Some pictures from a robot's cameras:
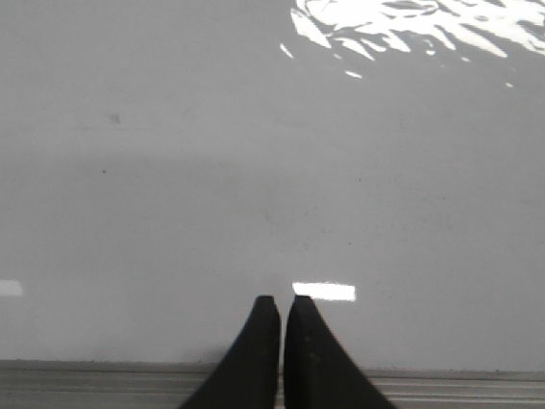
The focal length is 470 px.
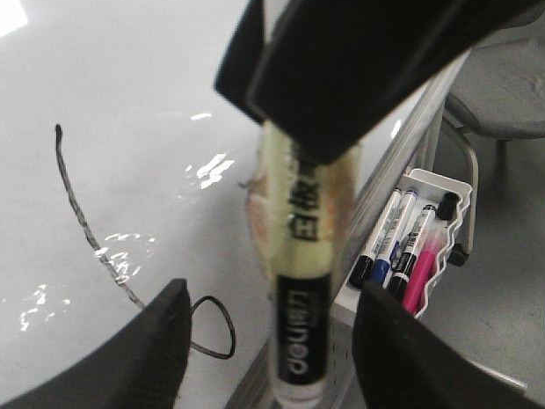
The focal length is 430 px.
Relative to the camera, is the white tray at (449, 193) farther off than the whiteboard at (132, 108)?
yes
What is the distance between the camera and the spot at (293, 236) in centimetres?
approximately 9.2 cm
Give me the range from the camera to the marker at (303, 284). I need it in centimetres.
approximately 9.6 cm
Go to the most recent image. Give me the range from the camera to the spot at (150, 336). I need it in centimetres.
approximately 8.4 cm
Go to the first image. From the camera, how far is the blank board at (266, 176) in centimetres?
approximately 15.8 cm
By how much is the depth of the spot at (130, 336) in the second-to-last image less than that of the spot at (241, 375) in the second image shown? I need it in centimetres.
4.3 cm
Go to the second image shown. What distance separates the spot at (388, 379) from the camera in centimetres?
approximately 9.0 cm
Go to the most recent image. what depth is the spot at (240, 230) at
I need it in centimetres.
approximately 22.0 cm
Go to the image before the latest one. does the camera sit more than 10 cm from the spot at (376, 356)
yes
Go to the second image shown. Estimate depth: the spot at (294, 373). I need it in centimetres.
approximately 10.4 cm
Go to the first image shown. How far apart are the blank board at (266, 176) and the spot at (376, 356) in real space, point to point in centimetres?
approximately 6.9 cm
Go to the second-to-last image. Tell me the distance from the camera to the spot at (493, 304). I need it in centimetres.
approximately 15.6 cm
